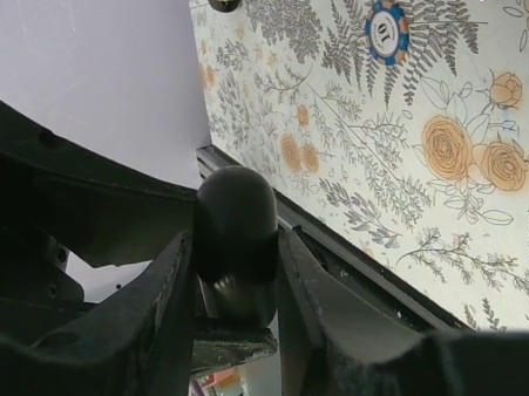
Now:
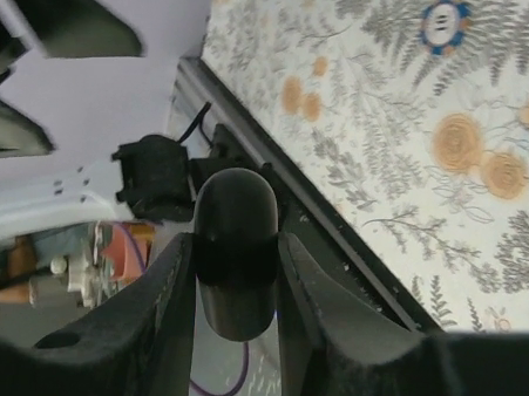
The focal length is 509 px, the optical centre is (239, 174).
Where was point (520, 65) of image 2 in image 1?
[470, 44]
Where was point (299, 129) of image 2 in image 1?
[308, 183]
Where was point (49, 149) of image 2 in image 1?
moved
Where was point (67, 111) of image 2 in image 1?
hidden
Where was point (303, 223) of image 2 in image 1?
[344, 278]
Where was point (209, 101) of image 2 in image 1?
hidden
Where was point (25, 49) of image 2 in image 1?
moved
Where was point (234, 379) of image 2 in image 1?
out of view
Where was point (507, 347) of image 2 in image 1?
on the gripper
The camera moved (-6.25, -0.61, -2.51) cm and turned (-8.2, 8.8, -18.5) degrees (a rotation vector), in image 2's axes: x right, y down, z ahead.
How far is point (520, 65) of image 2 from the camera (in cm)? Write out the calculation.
Match in image 1: (470, 44)
Lens distortion: small
Corrected for the turn = (470, 44) rotated by (8.2, -8.8, 18.5) degrees = (428, 42)
Parallax in x = 428 − 520 = -92 px
Pixels from centre = 428 − 239 = 189 px
Depth = (focal length × move right − pixels from centre × move ahead) / parallax = (509 × (-6.25) − 189 × (-2.51)) / (-92) = (-3181.25 − (-474.39)) / (-92) = -2706.86 / (-92) = 29.4 cm
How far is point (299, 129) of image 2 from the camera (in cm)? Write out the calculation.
Match in image 1: (308, 183)
Lens distortion: small
Corrected for the turn = (308, 183) rotated by (8.2, -8.8, 18.5) degrees = (236, 120)
Parallax in x = 236 − 299 = -63 px
Pixels from centre = 236 − 239 = -3 px
Depth = (focal length × move right − pixels from centre × move ahead) / parallax = (509 × (-6.25) − (-3) × (-2.51)) / (-63) = (-3181.25 − 7.53) / (-63) = -3188.78 / (-63) = 50.6 cm
